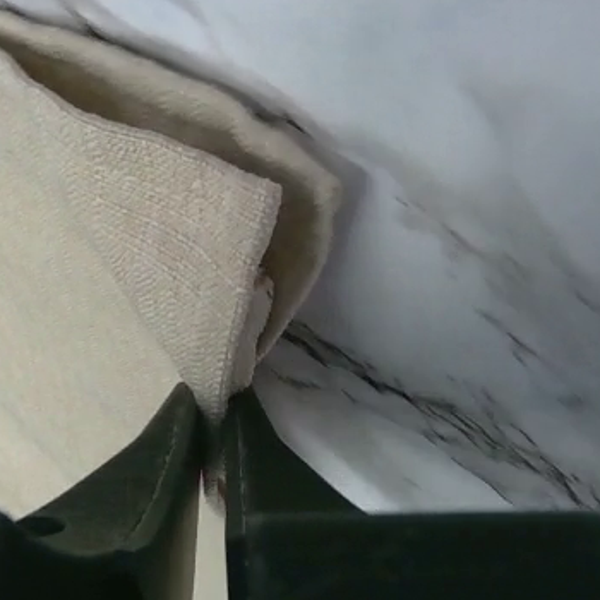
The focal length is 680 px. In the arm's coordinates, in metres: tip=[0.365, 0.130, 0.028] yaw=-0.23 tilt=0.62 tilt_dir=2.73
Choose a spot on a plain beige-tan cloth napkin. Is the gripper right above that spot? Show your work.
Plain beige-tan cloth napkin: pixel (38, 220)
Where the gripper would land: (250, 359)
Offset right in the picture ≈ -0.056 m
Offset up in the picture ≈ 0.022 m
Picture right, in the arm's axes = (cos(yaw), sin(yaw)) = (cos(-0.23), sin(-0.23)) = (0.974, -0.228)
Picture up, in the arm's axes = (-sin(yaw), cos(yaw)) = (0.228, 0.974)
Move = offset right * picture right + offset up * picture up = -0.056 * (0.974, -0.228) + 0.022 * (0.228, 0.974) = (-0.050, 0.034) m
New position = tip + move = (0.365, 0.130) + (-0.050, 0.034) = (0.315, 0.164) m
Distance to move = sqrt((-0.050)^2 + 0.034^2) = 0.060 m
Lined up (within 0.02 m)? 0.060 >= 0.02, so no
